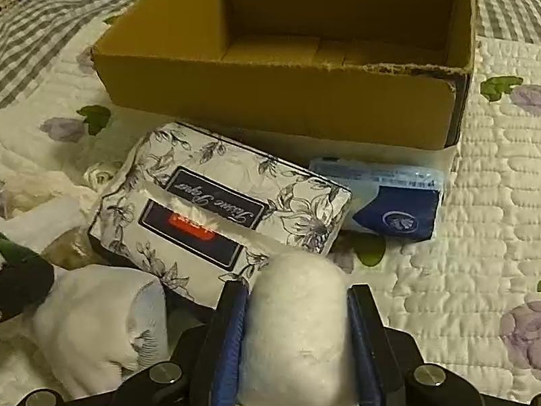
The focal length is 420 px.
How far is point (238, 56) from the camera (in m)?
0.361
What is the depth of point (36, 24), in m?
0.396
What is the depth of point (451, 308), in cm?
19.0
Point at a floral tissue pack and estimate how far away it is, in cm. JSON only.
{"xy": [197, 207], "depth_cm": 18.7}
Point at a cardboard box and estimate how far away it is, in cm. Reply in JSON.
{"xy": [339, 36], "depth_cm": 35.5}
